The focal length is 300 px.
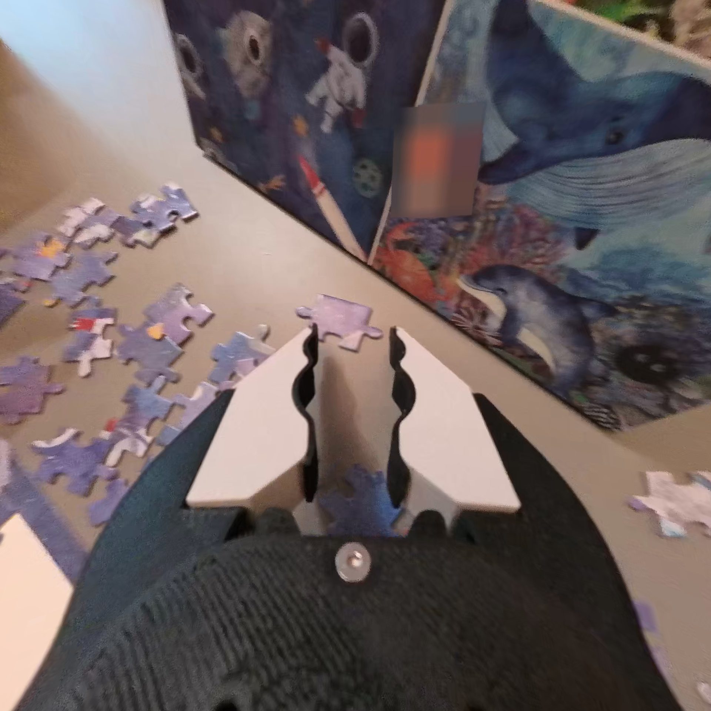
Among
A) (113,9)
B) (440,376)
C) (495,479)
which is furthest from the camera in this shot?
(113,9)

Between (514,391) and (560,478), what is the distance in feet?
0.314

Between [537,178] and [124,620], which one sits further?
[537,178]

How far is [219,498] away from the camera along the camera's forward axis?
0.063m

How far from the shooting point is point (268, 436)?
0.077 meters

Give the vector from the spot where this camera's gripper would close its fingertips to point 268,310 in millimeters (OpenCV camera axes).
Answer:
(-51, -12, 22)

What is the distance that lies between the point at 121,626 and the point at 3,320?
0.231 m

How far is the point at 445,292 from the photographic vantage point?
15.4 centimetres

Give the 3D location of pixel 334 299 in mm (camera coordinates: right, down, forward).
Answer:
(-12, -33, 174)

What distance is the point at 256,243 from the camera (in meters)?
0.187

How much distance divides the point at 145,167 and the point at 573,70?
0.804 feet

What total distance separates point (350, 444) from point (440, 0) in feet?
0.552

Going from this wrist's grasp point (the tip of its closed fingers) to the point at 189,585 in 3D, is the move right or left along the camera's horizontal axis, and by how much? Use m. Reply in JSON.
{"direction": "left", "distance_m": 0.026}

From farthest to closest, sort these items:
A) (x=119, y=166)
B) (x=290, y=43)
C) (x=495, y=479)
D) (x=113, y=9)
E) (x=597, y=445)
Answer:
(x=113, y=9) > (x=119, y=166) > (x=597, y=445) > (x=290, y=43) > (x=495, y=479)

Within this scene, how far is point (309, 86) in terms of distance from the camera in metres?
0.132

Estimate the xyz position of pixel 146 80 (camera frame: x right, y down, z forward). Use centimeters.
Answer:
(-16.0, -21.1, 22.9)

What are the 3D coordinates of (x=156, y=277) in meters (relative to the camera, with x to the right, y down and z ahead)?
(-0.123, -0.048, 0.184)

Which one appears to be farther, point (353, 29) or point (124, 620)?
point (353, 29)

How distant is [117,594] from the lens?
4.9 centimetres

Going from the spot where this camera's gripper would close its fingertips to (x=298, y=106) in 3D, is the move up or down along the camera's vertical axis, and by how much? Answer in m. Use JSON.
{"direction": "up", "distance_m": 0.103}

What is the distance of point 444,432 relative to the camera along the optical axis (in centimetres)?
7.9

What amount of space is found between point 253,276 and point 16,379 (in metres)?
0.144

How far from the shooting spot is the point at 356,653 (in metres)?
0.041

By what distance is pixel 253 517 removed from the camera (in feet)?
0.209

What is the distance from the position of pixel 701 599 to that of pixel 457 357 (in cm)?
14.3

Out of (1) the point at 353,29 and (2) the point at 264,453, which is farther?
(1) the point at 353,29

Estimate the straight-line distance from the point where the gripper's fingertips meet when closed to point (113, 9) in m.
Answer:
0.361
